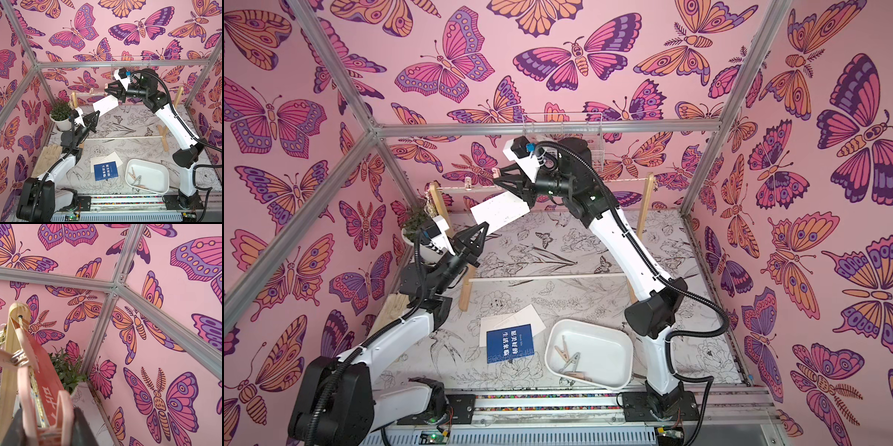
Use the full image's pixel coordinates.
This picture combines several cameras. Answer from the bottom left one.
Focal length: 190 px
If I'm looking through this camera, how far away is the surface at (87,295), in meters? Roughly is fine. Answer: approx. 0.67 meters
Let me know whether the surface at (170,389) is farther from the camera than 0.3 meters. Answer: yes
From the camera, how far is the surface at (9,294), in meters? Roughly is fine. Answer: approx. 0.53 meters
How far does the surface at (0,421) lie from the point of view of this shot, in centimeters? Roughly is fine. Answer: approx. 32 centimeters
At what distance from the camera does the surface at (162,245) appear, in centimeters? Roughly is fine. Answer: approx. 56 centimeters
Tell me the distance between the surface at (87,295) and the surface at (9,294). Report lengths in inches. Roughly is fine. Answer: approx. 11 inches
